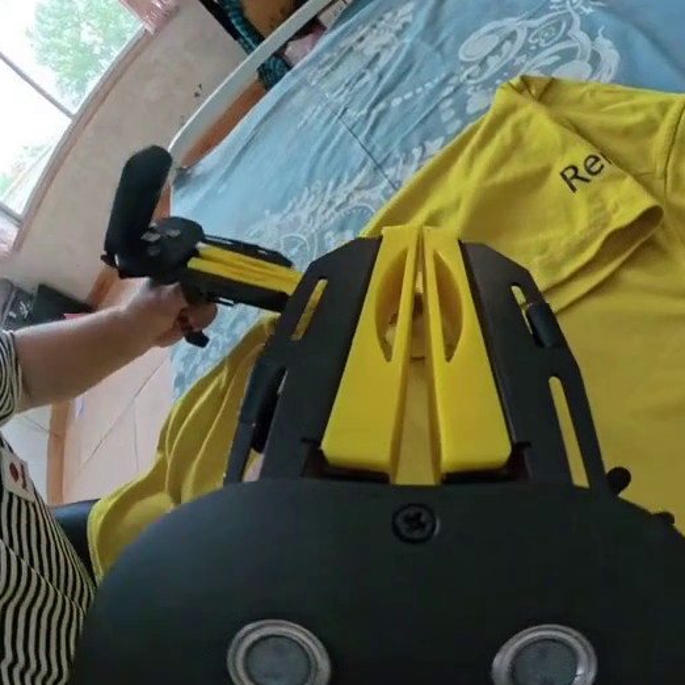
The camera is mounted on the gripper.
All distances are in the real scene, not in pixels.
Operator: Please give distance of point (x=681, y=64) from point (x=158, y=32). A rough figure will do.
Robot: approximately 398 cm
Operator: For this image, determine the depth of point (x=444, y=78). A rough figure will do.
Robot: approximately 47 cm
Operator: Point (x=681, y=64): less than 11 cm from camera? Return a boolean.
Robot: false
